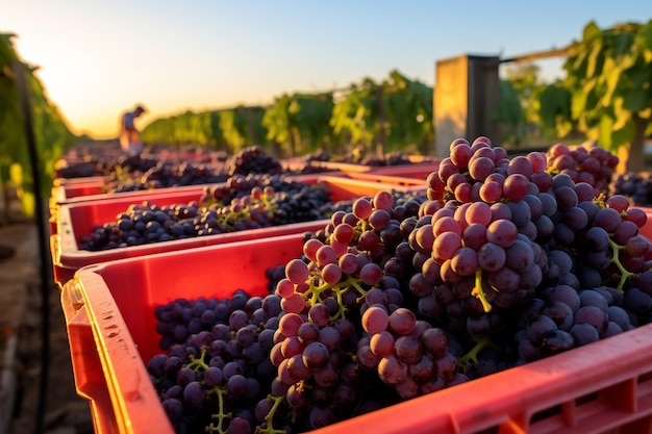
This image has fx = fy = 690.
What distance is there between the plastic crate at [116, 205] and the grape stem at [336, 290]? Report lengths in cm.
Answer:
About 56.4 cm
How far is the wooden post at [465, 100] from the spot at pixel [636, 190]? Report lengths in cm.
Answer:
About 70.6 cm
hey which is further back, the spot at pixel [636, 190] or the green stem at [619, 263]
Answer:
The spot at pixel [636, 190]
